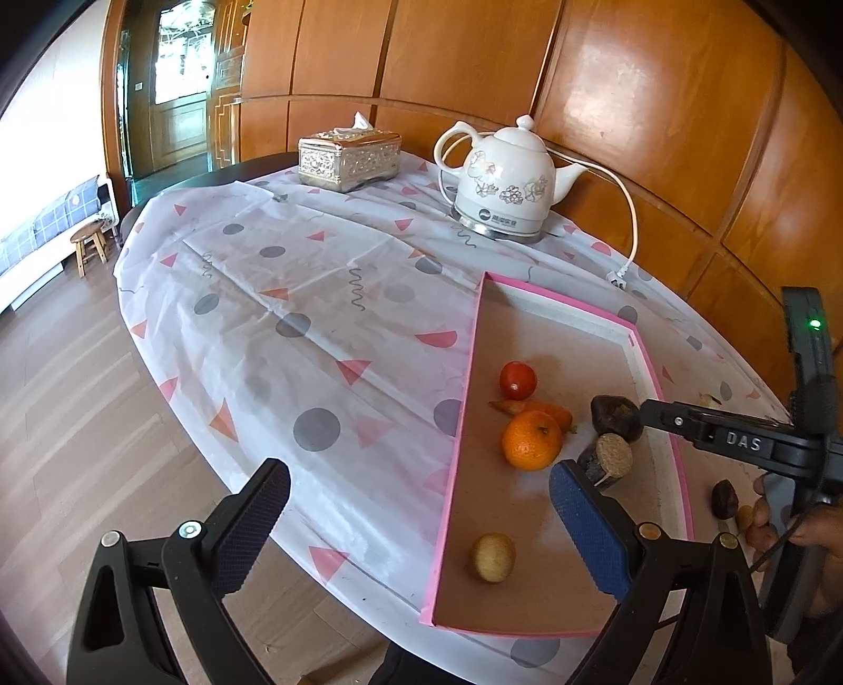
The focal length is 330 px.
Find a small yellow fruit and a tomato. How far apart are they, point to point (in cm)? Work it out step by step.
Small yellow fruit: pixel (493, 553), depth ≈ 14.2 cm
Tomato: pixel (519, 381), depth ≈ 22.9 cm
Difference in the image plane ≈ 9.1 cm
Depth difference = 22.9 - 14.2 = 8.7 cm
Straight-line distance = √(difference in the image plane² + depth difference²) = √(9.1² + 8.7²) = 12.6 cm
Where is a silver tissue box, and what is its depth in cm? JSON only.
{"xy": [341, 160], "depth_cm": 44.6}
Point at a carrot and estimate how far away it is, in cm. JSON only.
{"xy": [505, 408], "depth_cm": 23.0}
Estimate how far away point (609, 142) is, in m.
0.376
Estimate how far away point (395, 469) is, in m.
0.193
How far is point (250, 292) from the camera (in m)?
0.280
